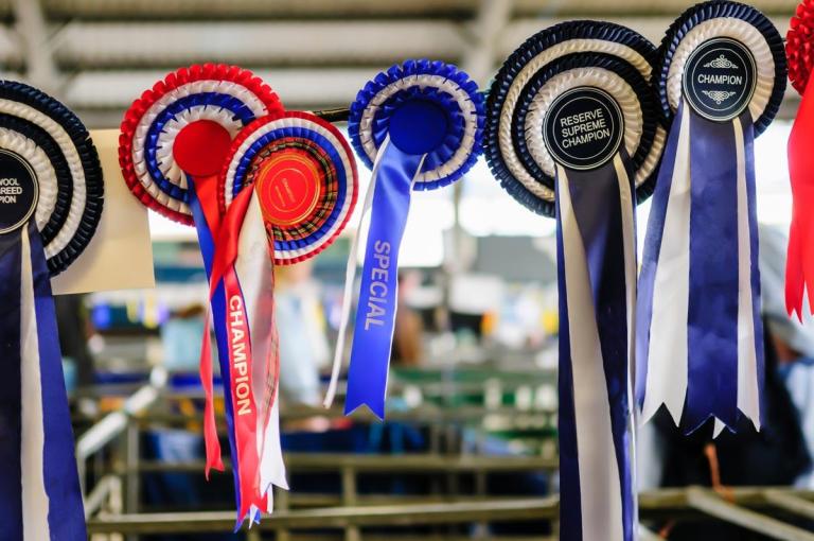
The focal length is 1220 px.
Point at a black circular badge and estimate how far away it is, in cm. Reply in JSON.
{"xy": [720, 79], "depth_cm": 98.9}
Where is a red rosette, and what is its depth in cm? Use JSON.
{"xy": [165, 89], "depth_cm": 96.8}
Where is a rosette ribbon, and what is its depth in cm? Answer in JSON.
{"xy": [591, 199], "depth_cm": 98.7}
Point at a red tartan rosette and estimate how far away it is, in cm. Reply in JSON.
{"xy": [294, 181], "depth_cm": 99.1}
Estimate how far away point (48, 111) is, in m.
0.963
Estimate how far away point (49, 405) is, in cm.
94.7
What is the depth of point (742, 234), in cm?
99.0
